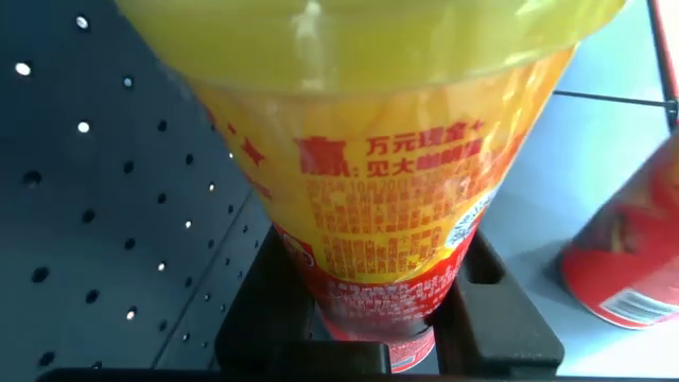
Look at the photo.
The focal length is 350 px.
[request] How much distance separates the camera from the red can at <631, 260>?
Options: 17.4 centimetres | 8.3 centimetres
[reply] 17.4 centimetres
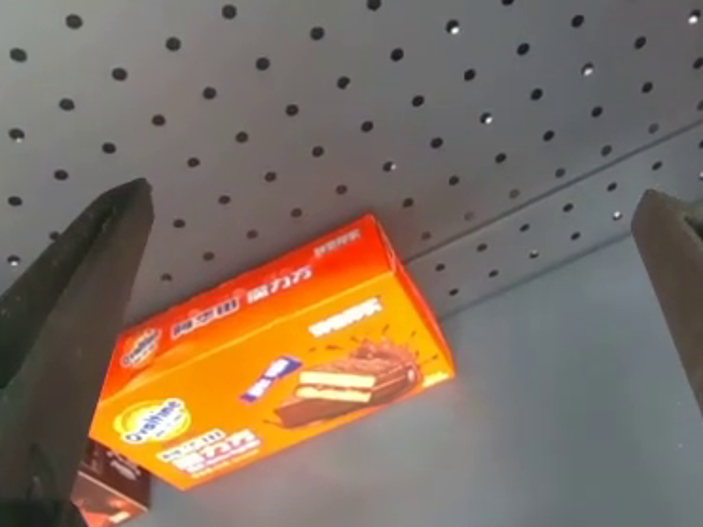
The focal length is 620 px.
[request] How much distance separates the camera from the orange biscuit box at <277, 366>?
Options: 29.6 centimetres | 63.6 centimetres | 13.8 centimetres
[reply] 29.6 centimetres
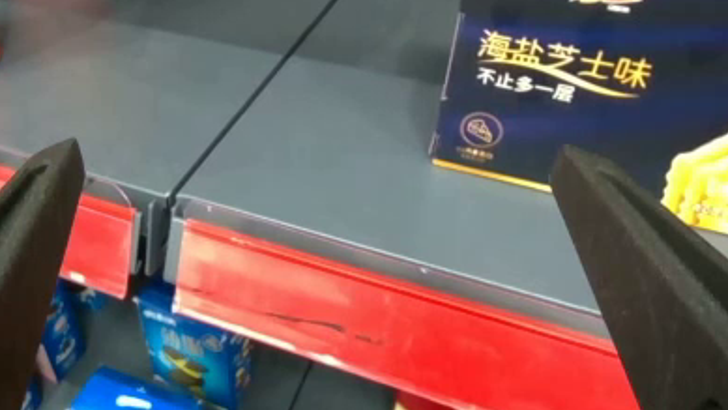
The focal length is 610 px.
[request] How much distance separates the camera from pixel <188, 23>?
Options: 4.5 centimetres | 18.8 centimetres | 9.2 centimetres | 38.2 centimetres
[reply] 38.2 centimetres
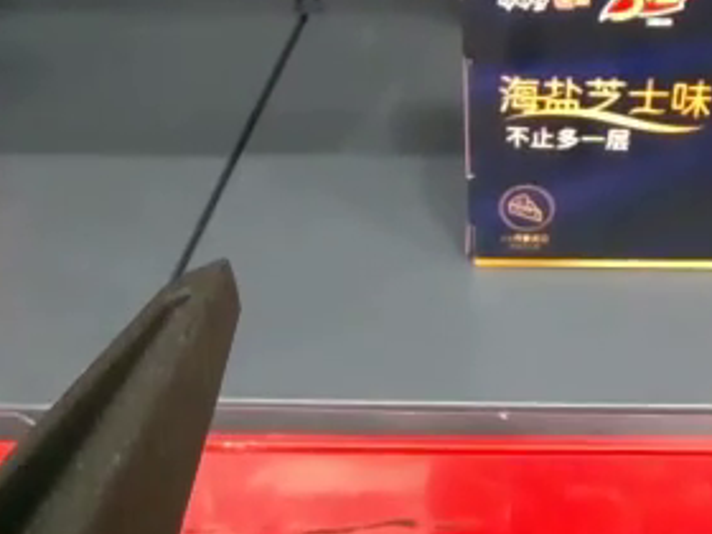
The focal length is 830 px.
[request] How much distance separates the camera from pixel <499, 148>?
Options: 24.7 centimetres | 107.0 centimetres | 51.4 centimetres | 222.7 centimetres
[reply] 24.7 centimetres
